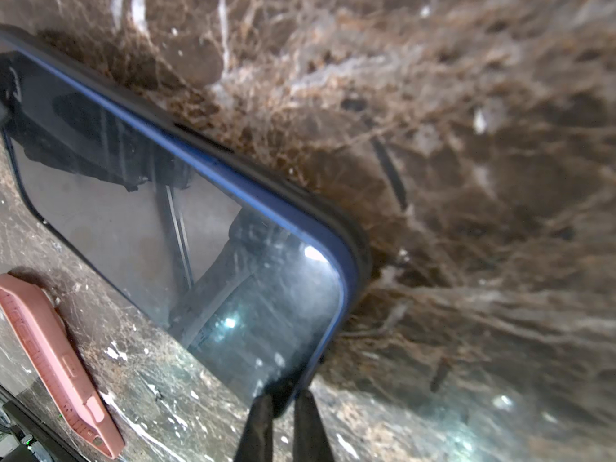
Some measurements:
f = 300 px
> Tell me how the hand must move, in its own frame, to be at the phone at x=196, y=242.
24 millimeters left, 46 millimeters up, 16 millimeters forward
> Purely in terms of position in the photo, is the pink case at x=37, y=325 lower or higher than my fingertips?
higher
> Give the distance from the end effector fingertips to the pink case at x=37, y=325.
179 millimeters
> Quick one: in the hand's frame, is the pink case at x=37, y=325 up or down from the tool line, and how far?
43 millimeters down
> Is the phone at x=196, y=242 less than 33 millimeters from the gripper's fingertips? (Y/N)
N
